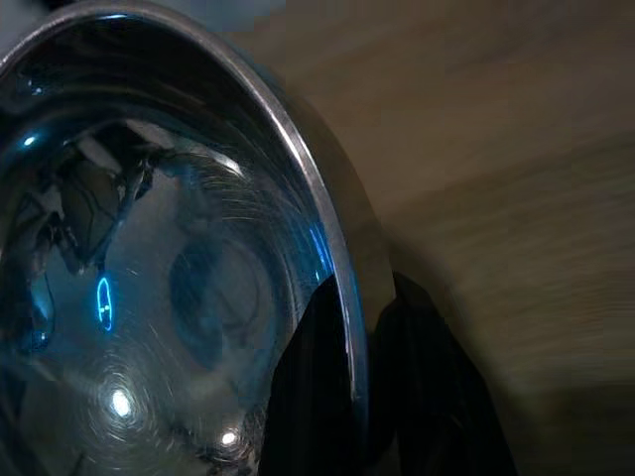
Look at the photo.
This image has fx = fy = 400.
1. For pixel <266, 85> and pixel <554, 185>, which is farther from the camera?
pixel <554, 185>
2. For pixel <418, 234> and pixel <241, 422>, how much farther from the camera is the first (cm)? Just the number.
2.9
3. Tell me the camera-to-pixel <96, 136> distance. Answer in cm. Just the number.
14.1
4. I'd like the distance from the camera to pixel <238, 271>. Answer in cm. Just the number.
12.9
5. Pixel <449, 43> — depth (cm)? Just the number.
23.7
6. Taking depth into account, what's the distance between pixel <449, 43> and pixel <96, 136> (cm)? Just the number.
19.9
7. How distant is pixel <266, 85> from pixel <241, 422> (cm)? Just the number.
10.6
